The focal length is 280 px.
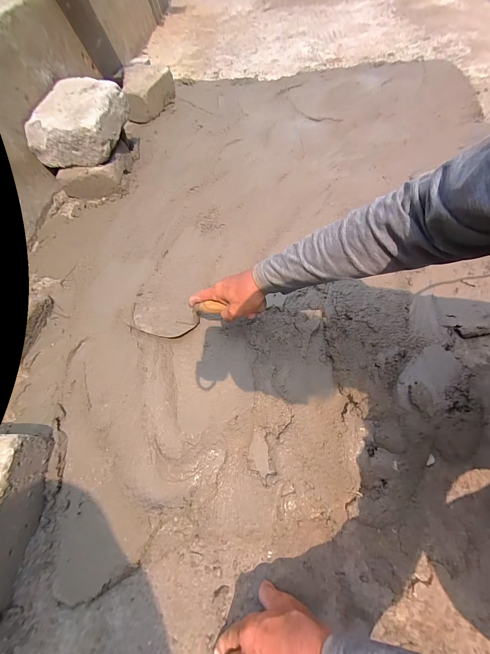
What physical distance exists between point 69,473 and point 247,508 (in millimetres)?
276

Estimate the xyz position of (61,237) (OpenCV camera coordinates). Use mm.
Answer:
(-480, -233, 723)

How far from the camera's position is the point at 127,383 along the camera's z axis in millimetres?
493

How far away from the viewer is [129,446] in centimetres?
43.9

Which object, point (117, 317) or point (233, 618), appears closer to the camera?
point (233, 618)

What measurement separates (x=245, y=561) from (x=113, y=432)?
272mm

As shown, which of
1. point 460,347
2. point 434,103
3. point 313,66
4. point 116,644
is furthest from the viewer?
point 313,66

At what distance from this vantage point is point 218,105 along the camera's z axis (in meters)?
1.10

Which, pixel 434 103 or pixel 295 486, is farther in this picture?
pixel 434 103

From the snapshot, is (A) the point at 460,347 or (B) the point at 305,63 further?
(B) the point at 305,63

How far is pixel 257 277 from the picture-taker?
407 mm

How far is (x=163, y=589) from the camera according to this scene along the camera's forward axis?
369 mm

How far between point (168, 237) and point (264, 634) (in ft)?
2.32

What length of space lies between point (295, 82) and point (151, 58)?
93.2 centimetres

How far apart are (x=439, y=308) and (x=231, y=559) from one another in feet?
1.84

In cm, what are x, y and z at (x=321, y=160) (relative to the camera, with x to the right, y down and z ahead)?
(22.8, -49.9, 82.7)

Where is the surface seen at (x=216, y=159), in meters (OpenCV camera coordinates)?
(-0.090, -0.533, 0.881)

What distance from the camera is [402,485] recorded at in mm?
409

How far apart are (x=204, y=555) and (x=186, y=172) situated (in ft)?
2.94

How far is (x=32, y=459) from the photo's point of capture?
39.1 cm

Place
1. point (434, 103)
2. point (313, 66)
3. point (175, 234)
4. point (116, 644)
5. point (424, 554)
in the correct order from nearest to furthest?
point (116, 644) < point (424, 554) < point (175, 234) < point (434, 103) < point (313, 66)

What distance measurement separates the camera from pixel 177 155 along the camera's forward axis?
873mm

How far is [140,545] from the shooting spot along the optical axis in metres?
0.37
